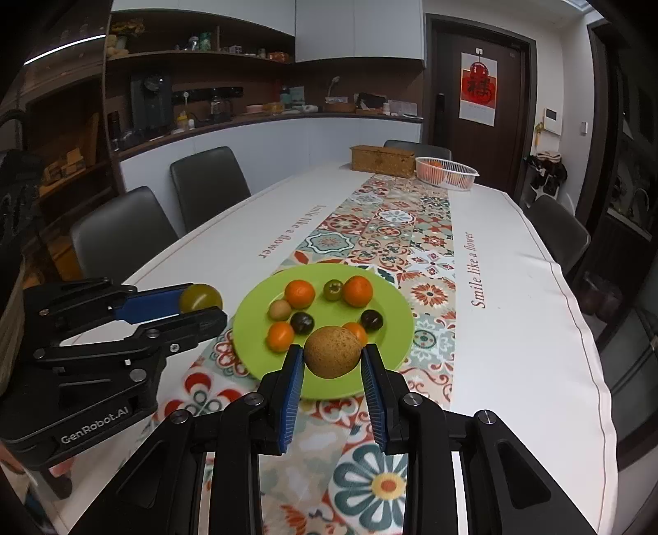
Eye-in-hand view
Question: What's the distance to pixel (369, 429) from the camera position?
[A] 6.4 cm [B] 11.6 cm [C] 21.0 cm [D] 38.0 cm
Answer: C

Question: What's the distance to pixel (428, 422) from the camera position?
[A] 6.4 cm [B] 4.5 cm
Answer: A

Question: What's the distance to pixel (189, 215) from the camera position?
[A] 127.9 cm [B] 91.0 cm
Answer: B

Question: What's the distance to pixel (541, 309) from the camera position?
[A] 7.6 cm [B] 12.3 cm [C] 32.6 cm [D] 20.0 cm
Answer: C

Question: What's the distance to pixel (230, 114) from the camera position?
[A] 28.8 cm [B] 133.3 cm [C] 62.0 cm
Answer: B

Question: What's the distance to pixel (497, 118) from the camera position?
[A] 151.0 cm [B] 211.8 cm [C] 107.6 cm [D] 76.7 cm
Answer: A

